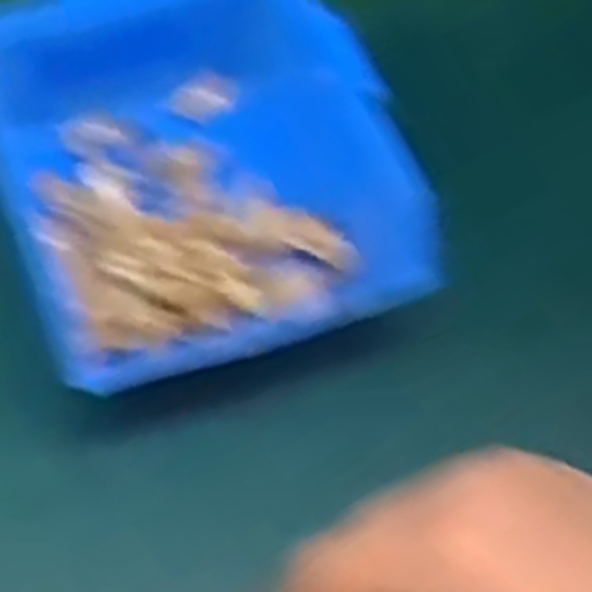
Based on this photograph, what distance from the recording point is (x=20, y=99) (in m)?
0.47

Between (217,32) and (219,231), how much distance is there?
0.248 feet

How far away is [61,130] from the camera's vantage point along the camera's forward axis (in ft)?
1.61

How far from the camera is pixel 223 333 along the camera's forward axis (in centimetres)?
44.7

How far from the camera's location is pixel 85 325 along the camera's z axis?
1.485 ft

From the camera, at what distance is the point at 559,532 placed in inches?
13.90

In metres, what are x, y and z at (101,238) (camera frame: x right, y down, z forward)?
(-0.067, -0.020, 0.469)

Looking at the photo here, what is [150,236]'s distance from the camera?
1.546 feet

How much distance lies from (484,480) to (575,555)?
30 mm

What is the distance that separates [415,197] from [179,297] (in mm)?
85

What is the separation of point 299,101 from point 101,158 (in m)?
0.07

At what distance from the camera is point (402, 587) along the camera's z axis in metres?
0.35

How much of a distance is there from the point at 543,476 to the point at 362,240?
136 mm

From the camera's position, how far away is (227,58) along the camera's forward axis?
0.50 m

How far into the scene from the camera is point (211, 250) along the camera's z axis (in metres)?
0.47

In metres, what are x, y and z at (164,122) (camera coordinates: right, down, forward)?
(-0.049, -0.064, 0.502)

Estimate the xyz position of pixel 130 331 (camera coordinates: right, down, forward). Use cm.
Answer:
(-5.4, 1.2, 45.1)

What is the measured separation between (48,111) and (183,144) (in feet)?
0.17
